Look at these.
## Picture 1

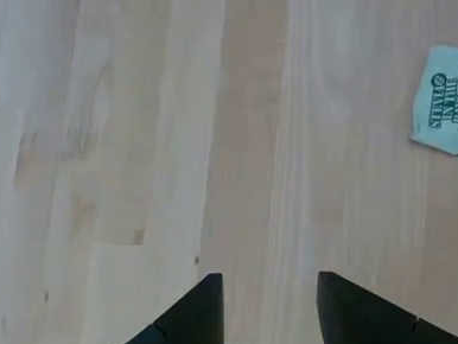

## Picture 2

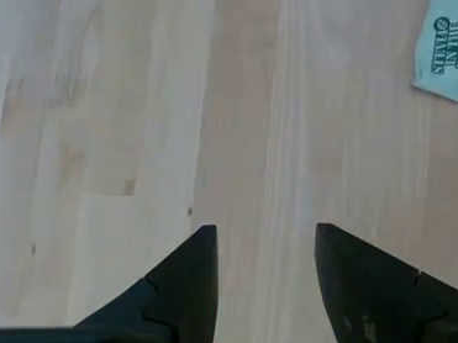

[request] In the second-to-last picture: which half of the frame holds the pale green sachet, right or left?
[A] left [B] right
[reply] [B]
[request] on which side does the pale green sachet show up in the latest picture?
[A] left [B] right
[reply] [B]
